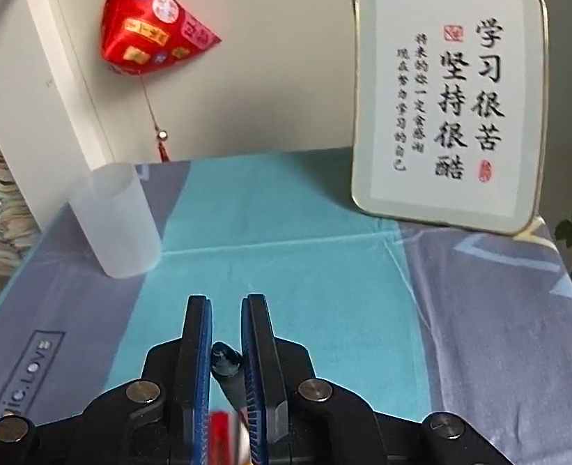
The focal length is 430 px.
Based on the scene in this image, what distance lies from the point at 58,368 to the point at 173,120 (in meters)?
0.56

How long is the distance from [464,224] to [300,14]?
43.4 centimetres

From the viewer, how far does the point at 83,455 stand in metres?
0.06

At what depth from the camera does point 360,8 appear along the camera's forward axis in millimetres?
382

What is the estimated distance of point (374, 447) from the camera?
0.232 feet

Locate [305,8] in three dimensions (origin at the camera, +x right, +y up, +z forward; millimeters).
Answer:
(40, 352, 618)

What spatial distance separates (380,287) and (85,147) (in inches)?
26.32

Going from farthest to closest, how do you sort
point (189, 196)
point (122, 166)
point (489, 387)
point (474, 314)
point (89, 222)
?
point (189, 196)
point (122, 166)
point (89, 222)
point (474, 314)
point (489, 387)

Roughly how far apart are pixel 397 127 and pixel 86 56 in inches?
24.01

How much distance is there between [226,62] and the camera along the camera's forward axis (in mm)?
689

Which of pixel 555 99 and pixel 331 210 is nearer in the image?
pixel 331 210

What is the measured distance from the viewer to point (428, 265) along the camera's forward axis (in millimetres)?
373

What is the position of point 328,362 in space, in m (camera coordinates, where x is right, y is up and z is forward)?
(0.034, -0.098, 0.314)

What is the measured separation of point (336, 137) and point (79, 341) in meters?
0.57

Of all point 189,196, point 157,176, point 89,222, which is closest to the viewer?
point 89,222

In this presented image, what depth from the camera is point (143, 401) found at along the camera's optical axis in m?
0.08

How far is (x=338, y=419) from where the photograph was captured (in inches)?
3.08

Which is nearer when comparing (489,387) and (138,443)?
(138,443)

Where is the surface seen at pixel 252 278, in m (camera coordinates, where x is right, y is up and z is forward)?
(-0.030, -0.042, 0.393)

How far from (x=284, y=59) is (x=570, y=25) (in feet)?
1.74

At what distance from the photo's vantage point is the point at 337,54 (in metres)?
0.66

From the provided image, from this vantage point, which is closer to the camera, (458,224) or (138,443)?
(138,443)

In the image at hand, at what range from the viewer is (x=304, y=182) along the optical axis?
1.640ft
